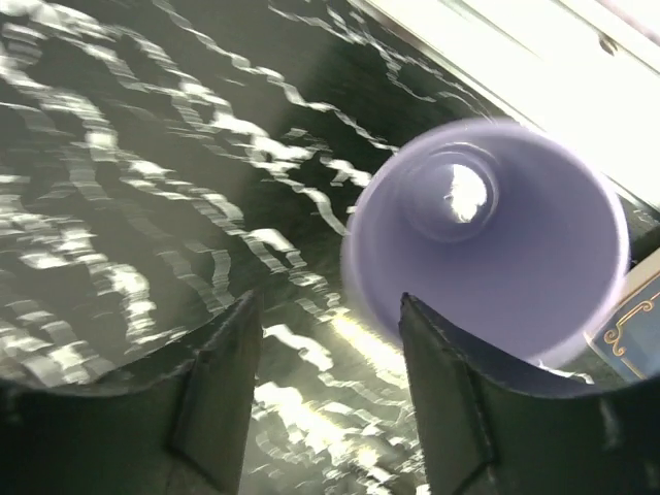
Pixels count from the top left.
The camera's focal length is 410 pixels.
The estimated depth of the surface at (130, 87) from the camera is 27.3 centimeters.
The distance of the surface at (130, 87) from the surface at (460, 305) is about 25.6 centimeters.
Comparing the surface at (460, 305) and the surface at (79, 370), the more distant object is the surface at (79, 370).
